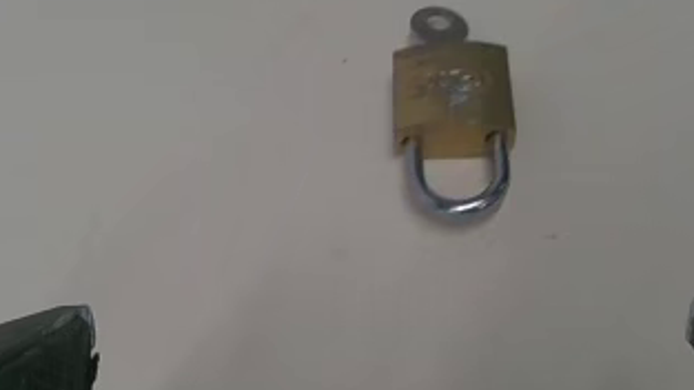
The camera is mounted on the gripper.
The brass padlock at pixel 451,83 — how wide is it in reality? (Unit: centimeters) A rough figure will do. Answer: 2 centimetres.
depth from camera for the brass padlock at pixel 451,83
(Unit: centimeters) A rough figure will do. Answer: 17 centimetres.
